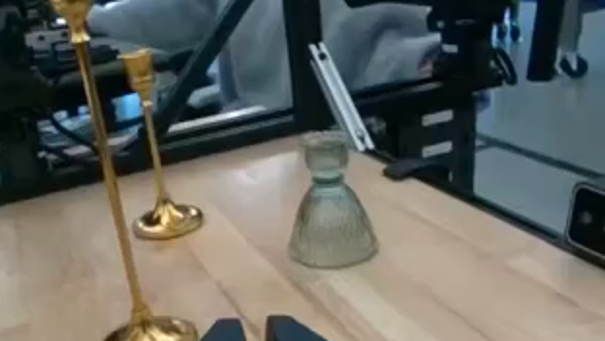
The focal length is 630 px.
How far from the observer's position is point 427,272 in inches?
18.11

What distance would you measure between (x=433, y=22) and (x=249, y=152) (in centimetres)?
32.7

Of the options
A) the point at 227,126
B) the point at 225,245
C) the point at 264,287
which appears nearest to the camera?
the point at 264,287

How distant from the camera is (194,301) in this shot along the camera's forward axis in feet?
1.461

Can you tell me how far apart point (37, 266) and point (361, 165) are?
345 mm

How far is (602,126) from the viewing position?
3.030 meters

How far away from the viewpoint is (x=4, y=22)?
0.495m

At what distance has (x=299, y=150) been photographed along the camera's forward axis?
75.2 cm

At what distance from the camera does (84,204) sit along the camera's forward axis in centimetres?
64.8

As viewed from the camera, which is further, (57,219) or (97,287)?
(57,219)

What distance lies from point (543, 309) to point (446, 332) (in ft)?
0.208

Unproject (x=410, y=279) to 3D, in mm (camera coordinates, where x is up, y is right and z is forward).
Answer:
(-77, 73, 452)

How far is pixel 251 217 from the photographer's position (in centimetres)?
57.9

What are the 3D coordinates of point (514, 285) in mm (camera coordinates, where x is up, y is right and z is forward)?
(-77, 136, 435)

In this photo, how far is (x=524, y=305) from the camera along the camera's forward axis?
0.415 meters

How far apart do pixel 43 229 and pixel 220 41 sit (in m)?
0.300

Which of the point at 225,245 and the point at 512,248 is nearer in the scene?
the point at 512,248

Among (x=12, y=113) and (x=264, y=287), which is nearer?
(x=264, y=287)

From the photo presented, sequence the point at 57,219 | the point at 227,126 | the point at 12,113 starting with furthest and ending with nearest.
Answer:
the point at 227,126 → the point at 12,113 → the point at 57,219

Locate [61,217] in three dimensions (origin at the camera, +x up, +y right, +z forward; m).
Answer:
(-0.048, -0.249, 0.617)

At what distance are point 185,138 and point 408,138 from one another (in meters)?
0.296

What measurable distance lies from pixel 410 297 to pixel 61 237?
1.087 ft

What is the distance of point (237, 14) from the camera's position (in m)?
0.740
